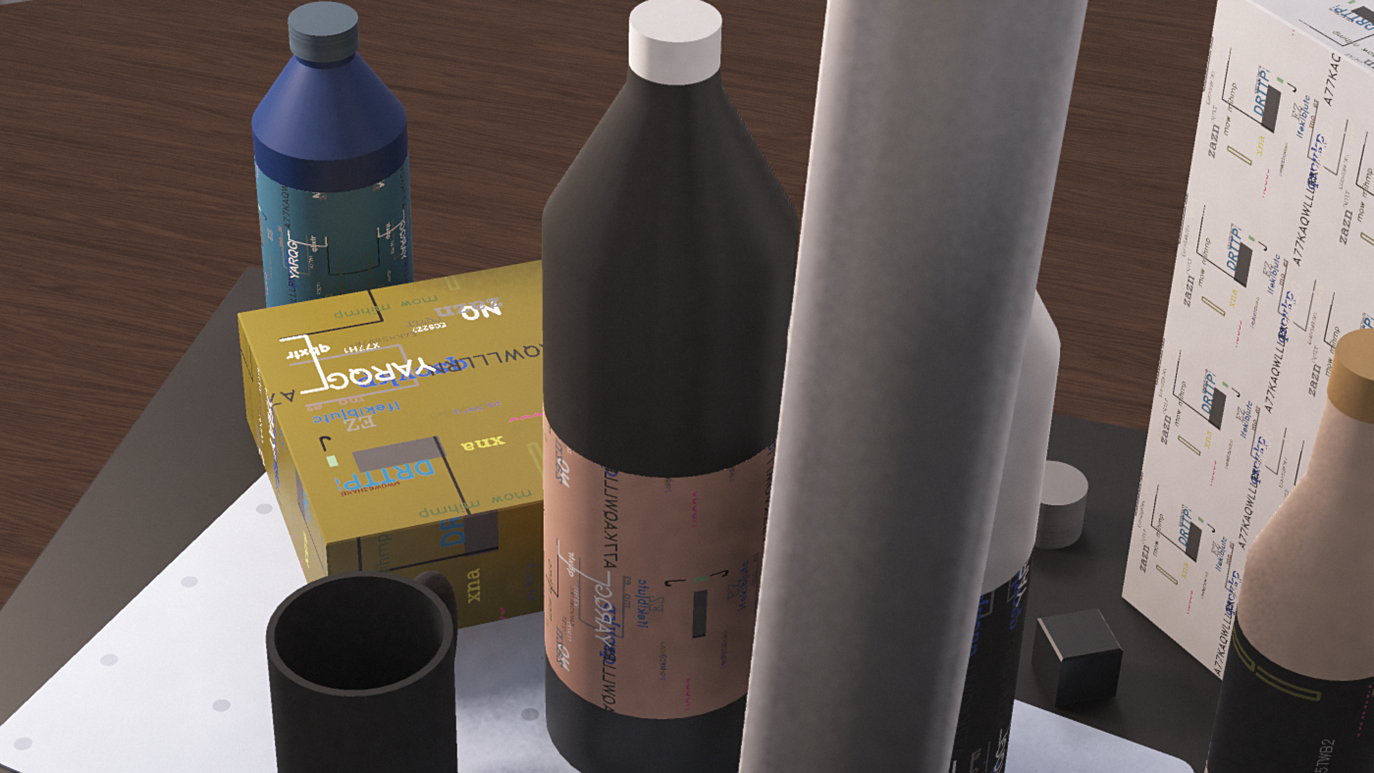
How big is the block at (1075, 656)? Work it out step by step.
Physical span ≈ 3.8 cm
Opposite edges: (1033, 664), (1122, 649)
Span in the image = √((1122 - 1033)² + (664 - 649)²) = 90 px
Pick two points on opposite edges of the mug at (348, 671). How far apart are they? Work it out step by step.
Physical span ≈ 6.4 cm
Opposite edges: (268, 671), (453, 671)
Span in the image = 453 - 268 = 185 px
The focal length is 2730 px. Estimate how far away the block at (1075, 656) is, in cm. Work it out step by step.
Distance = focal length × physical span / span in the image = 2730 × 3.8 / 90 = 115.3 cm
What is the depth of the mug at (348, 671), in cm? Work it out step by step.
Distance = focal length × physical span / span in the image = 2730 × 6.4 / 185 = 94.4 cm
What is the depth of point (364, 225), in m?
1.203
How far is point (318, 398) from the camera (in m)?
1.134
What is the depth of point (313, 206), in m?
1.193
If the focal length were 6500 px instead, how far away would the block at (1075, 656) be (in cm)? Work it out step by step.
Distance = focal length × physical span / span in the image = 6500 × 3.8 / 90 = 274.4 cm
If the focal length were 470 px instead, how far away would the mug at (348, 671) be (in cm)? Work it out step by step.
Distance = focal length × physical span / span in the image = 470 × 6.4 / 185 = 16.3 cm
